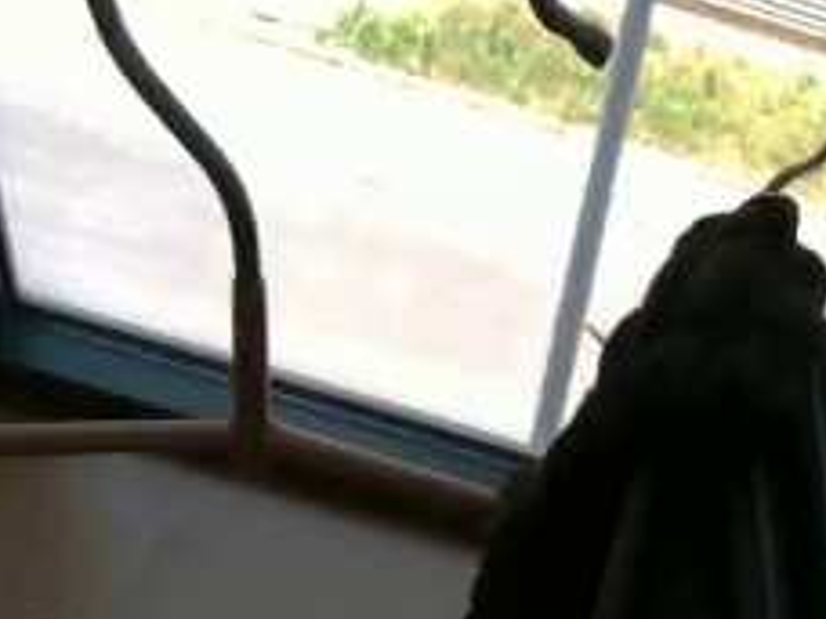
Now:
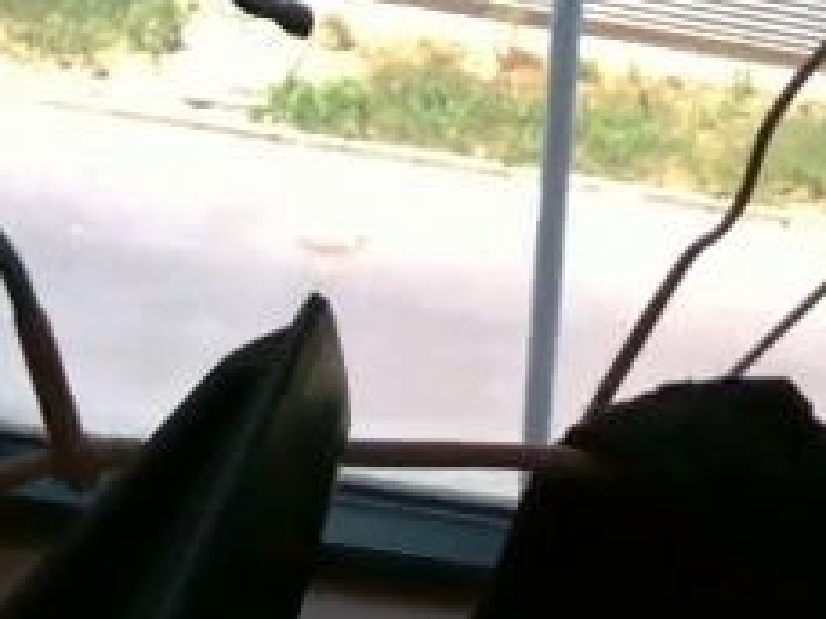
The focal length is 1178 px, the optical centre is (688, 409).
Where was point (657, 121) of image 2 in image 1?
[718, 99]
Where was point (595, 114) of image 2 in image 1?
[658, 83]
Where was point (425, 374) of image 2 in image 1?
[452, 319]
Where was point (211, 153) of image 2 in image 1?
[272, 68]
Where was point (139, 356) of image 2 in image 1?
[178, 260]
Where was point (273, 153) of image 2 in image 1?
[333, 77]
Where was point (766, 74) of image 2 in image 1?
out of view
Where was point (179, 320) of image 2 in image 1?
[216, 231]
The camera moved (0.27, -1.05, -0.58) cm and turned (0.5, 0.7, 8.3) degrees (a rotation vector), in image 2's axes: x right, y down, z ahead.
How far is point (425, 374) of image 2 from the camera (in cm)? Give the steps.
In image 1: (452, 319)
Lens distortion: small
Corrected for the turn = (452, 319) rotated by (-0.5, -0.7, -8.3) degrees = (427, 365)
Shift in y = 365 − 374 = -9 px, too small to triangulate
Depth ≈ 156.9 cm
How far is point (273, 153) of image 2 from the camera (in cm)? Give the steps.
In image 1: (333, 77)
Lens distortion: small
Corrected for the turn = (333, 77) rotated by (-0.5, -0.7, -8.3) degrees = (274, 143)
Shift in y = 143 − 153 = -10 px
Pixels from centre = 143 − 409 = -266 px
Depth = (focal length × move down − pixels from centre × move ahead) / shift = (1178 × (-1.05) − (-266) × (-0.58)) / (-10) = (-1236.9 − 154.28) / (-10) = -1391.18 / (-10) = 139.1 cm
